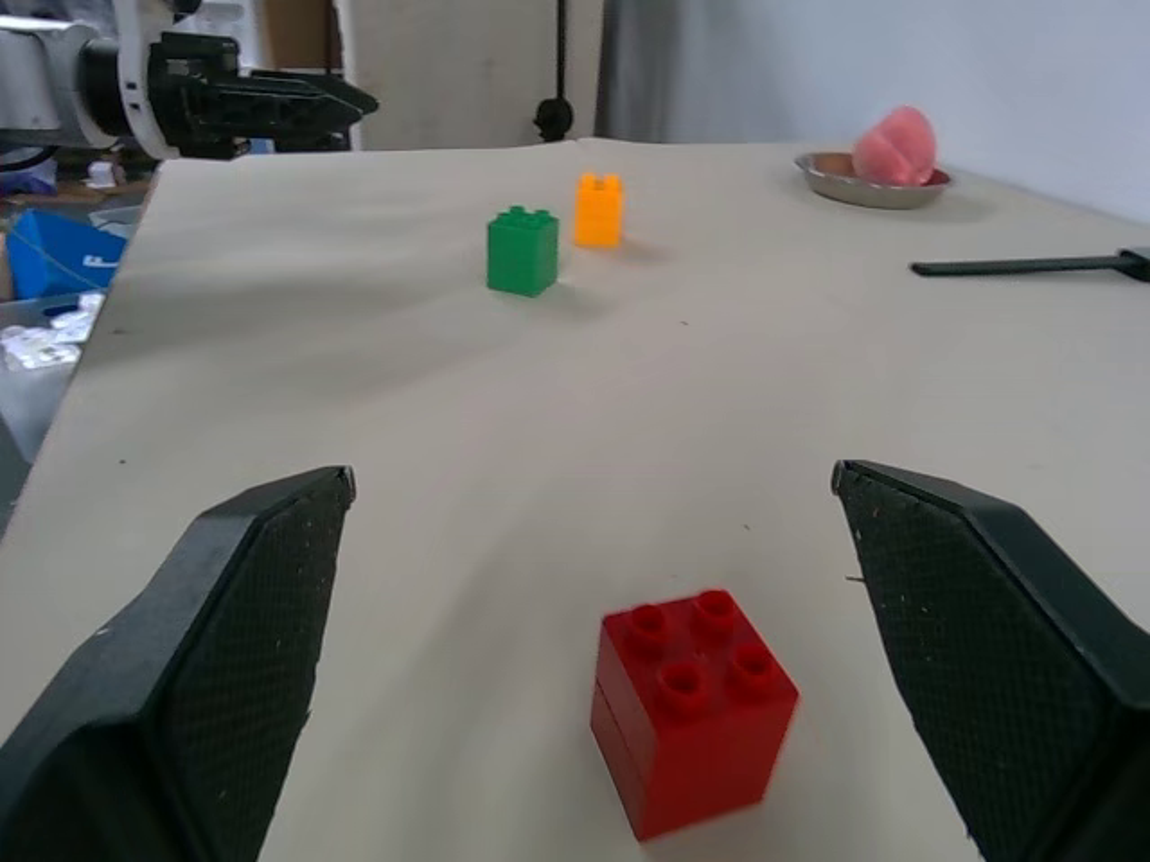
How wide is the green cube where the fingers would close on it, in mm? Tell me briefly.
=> 41 millimeters wide.
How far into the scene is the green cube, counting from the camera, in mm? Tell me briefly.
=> Around 388 millimeters.
